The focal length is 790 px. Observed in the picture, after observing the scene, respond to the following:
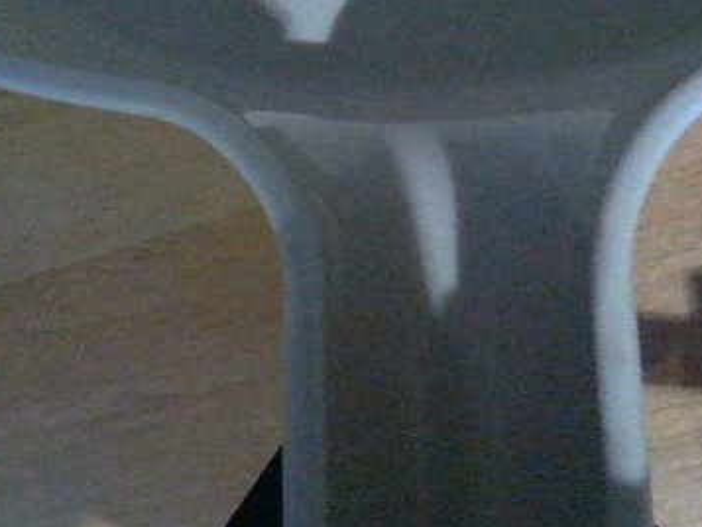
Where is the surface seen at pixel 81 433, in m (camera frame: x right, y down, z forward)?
(-0.051, 0.032, 0.147)

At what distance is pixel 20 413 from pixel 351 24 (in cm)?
9.4

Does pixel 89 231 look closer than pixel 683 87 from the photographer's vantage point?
No

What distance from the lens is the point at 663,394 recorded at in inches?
5.39

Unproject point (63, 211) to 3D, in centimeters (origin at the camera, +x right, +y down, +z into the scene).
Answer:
(-5.4, -1.0, 14.8)

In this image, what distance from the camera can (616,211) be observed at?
0.225 ft

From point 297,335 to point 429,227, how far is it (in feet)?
0.058

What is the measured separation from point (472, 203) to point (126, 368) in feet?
0.294

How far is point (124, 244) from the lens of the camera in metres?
0.147

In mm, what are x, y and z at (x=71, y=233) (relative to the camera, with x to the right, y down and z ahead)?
(-53, -6, 148)

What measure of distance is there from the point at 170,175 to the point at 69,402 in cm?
4.7

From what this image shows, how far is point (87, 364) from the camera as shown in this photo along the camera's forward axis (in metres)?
0.147

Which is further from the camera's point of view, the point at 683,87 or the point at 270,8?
the point at 270,8

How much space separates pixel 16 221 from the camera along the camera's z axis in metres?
0.149

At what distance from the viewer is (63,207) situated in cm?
14.8

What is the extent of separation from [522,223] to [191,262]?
8.2cm

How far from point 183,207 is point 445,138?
7.4cm

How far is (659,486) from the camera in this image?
137mm

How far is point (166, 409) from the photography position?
14.6cm

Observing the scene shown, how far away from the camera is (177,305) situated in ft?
0.478

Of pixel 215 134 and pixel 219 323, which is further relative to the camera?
pixel 219 323
